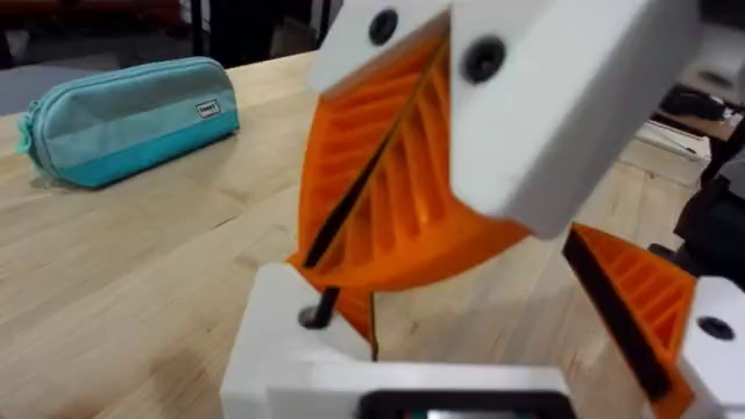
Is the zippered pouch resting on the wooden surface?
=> Yes, it is.
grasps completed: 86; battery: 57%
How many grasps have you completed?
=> I have completed 86 grasps.
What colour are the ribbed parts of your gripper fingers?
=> Orange
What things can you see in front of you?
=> A zippered pouch, a wooden table, and gripper parts
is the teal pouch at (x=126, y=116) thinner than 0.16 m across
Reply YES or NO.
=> YES
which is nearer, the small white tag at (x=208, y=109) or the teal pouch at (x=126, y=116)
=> teal pouch
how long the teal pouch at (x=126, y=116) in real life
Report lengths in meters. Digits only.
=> 0.217
